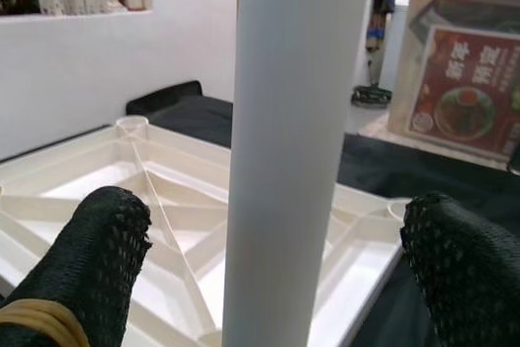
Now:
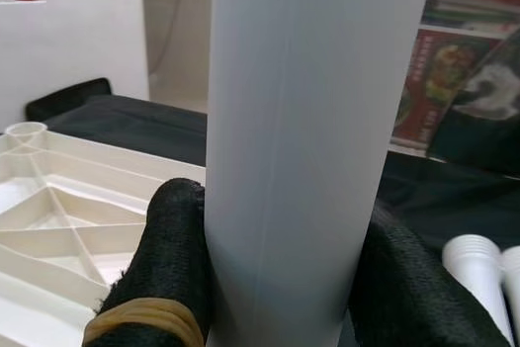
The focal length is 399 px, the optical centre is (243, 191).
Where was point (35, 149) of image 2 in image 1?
[137, 139]
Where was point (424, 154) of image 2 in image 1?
[505, 167]
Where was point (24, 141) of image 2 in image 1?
[129, 132]
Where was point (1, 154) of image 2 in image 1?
[109, 142]
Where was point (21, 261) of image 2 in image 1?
hidden
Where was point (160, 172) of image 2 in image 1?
hidden
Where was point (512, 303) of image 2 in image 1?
out of view
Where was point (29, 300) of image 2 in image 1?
hidden
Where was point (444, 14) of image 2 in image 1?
out of view
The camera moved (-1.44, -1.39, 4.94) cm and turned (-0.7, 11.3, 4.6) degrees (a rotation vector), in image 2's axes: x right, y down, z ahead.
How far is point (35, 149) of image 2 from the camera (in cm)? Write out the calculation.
Match in image 1: (137, 139)
Lens distortion: small
With the camera's turn undone = (137, 139) rotated by (0.7, -11.3, -4.6) degrees = (42, 142)
Shift in x = 42 - 35 = 7 px, too small to triangulate
Depth by eye ≈ 51.2 cm
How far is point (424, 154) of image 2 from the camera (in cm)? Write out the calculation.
Match in image 1: (505, 167)
Lens distortion: small
With the camera's turn undone = (505, 167) rotated by (0.7, -11.3, -4.6) degrees = (402, 149)
Shift in x = 402 - 424 = -22 px
Pixels from centre = 402 - 243 = 159 px
Depth = (focal length * move right - pixels from centre * move ahead) / shift = (399 * (-1.44) - 159 * 4.94) / (-22) = (-574.56 - 785.46) / (-22) = -1360.02 / (-22) = 61.8 cm
